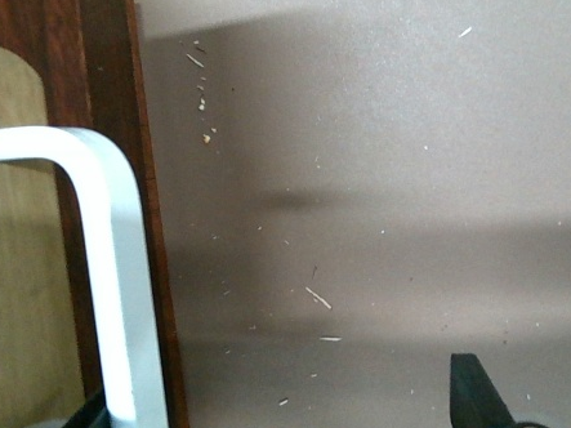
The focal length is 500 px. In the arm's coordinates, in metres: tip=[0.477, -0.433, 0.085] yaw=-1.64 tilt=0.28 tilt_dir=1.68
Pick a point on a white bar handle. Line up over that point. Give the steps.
White bar handle: at (98, 170)
Spot straight below the gripper: (367, 280)
Error right in the picture ≈ -0.028 m
Error up in the picture ≈ 0.072 m
Picture right, in the arm's axes = (cos(yaw), sin(yaw)) = (cos(-1.64), sin(-1.64)) = (-0.069, -0.998)
Picture up, in the arm's axes = (-sin(yaw), cos(yaw)) = (0.998, -0.069)
Move = error right × picture right + error up × picture up = -0.028 × (-0.069, -0.998) + 0.072 × (0.998, -0.069) = (0.074, 0.023) m
Goal = tip + move = (0.477, -0.433) + (0.074, 0.023) = (0.551, -0.410) m
Length of the move = √(0.074² + 0.023²) = 0.077 m
Lined up to begin with (within 0.02 m)? 0.077 ≥ 0.02, so no
